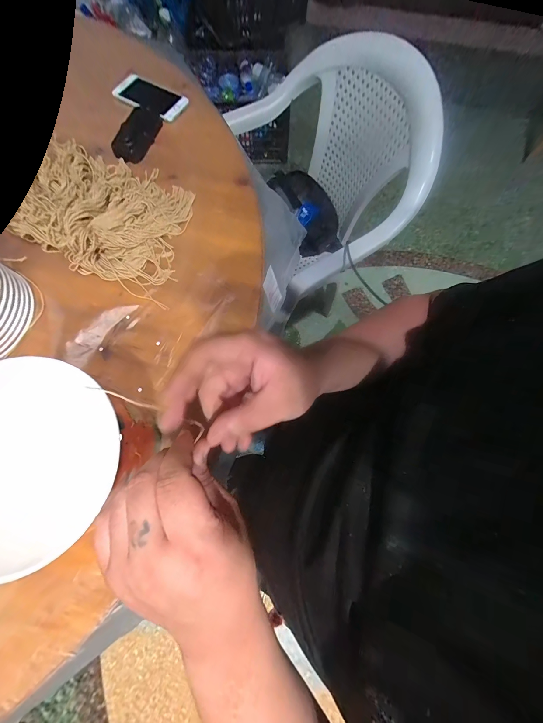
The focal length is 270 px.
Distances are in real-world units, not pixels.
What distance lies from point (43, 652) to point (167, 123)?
0.744 metres

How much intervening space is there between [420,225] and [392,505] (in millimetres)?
1580

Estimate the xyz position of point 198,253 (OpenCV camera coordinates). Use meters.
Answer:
(-0.111, -0.166, 0.406)

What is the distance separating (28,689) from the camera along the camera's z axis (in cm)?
26.8

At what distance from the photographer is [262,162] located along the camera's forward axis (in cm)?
134.7

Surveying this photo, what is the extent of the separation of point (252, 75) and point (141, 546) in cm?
157.5

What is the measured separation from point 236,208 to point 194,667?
1.700 feet

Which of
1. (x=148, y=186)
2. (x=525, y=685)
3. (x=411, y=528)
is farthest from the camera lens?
(x=148, y=186)

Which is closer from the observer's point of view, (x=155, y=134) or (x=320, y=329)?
(x=155, y=134)

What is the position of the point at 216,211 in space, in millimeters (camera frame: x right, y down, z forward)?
(-89, -242, 428)

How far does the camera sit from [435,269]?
4.381 ft

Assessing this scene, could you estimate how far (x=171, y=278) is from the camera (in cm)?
39.2

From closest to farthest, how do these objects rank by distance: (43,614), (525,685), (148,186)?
(525,685), (43,614), (148,186)

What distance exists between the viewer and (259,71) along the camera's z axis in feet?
3.498

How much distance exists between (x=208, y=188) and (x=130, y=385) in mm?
338

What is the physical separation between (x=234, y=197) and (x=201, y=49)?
1360 mm

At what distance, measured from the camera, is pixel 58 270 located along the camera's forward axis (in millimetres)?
384

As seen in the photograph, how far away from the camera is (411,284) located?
4.234ft

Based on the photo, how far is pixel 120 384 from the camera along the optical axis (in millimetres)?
355

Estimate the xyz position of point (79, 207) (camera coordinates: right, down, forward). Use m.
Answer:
(-0.264, -0.213, 0.365)

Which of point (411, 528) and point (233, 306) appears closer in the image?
point (411, 528)

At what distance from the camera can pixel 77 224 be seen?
14.19 inches
